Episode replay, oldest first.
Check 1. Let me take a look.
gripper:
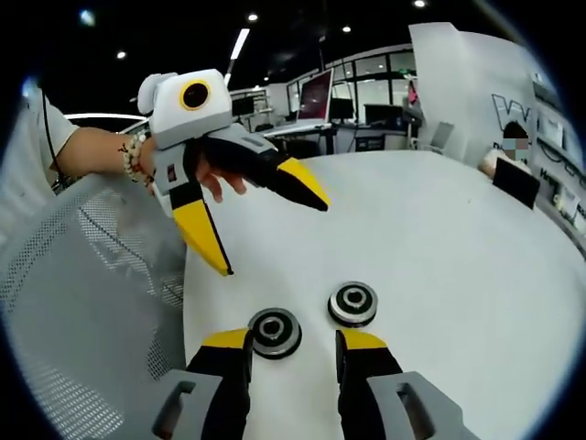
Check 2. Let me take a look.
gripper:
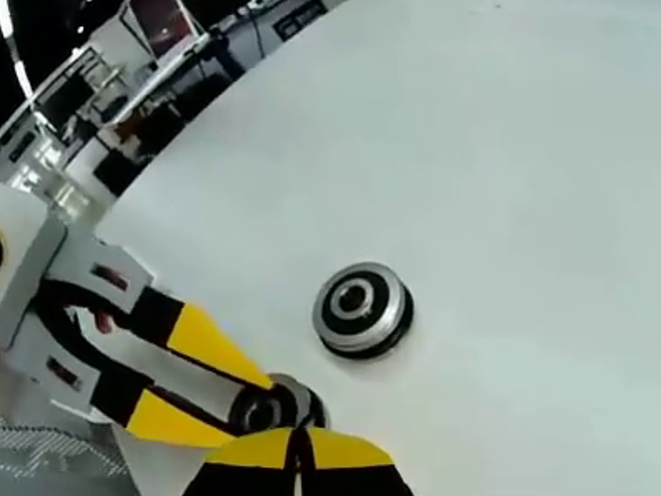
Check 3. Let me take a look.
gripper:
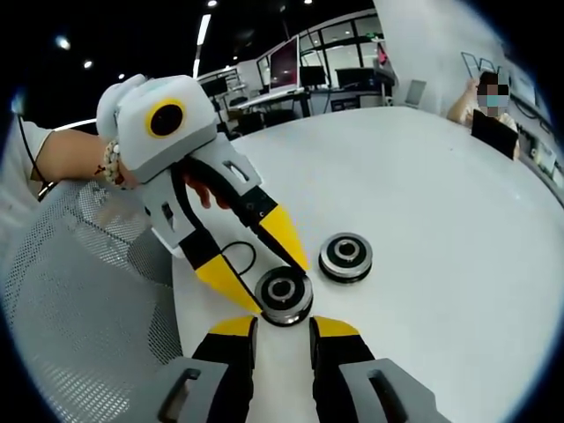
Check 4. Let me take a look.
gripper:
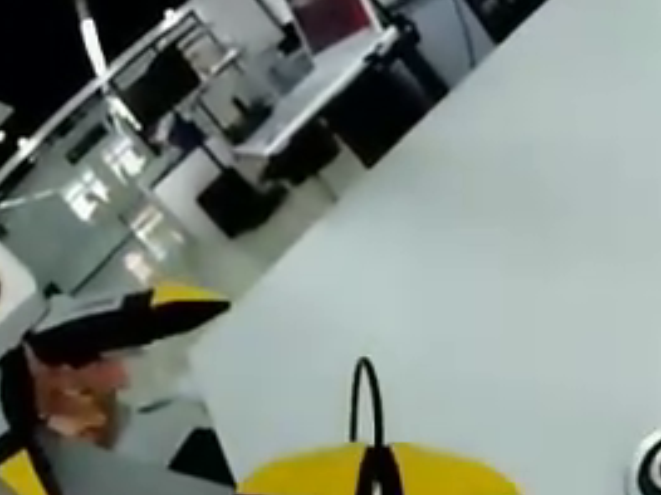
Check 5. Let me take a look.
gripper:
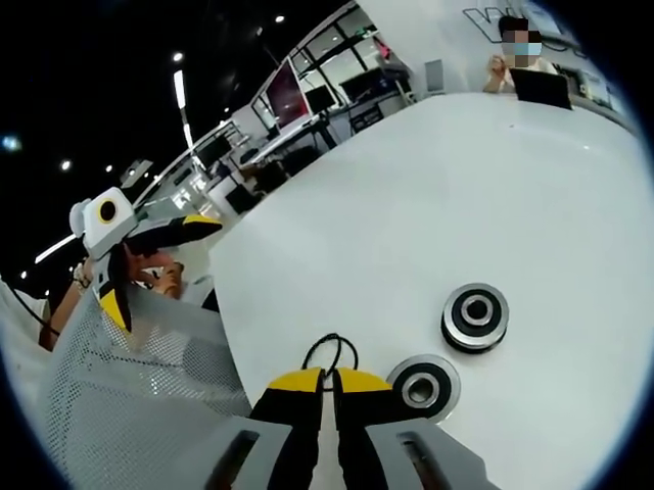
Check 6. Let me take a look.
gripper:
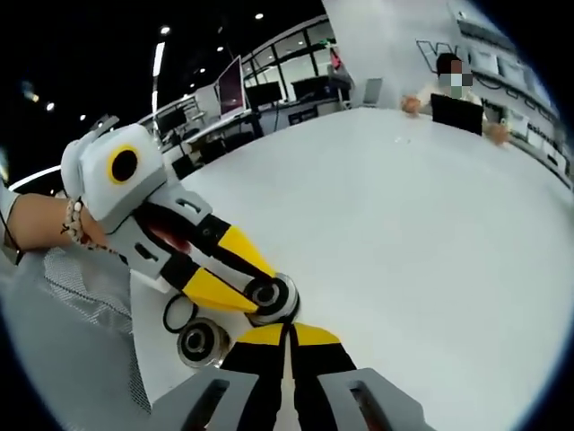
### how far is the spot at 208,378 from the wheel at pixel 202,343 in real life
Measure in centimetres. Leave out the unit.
7.5

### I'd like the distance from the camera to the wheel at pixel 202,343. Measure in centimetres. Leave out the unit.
10.7

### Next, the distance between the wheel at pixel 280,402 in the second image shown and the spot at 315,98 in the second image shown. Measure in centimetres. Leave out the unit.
33.0

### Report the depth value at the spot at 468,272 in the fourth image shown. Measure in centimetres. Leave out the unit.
36.6

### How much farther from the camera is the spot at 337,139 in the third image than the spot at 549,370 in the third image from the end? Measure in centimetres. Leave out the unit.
12.7

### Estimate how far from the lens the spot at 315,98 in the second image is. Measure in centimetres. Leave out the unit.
37.1

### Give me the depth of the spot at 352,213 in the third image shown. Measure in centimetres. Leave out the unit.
19.6

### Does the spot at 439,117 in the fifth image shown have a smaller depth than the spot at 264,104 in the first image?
yes

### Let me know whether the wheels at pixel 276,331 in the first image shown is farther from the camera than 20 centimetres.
no

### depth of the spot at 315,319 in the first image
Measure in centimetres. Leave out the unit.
15.9

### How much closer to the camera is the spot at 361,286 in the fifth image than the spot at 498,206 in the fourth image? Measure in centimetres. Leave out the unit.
22.0

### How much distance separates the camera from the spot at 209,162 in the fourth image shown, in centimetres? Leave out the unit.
352.3

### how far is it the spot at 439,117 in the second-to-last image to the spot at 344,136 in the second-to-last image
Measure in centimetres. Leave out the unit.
155.0

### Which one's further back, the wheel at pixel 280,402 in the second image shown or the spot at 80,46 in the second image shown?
spot at 80,46 in the second image shown

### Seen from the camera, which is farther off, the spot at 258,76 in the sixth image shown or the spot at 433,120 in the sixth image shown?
spot at 258,76 in the sixth image shown

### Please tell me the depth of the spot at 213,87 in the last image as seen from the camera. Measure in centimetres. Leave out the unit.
364.7

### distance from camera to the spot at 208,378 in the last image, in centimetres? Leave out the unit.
4.6

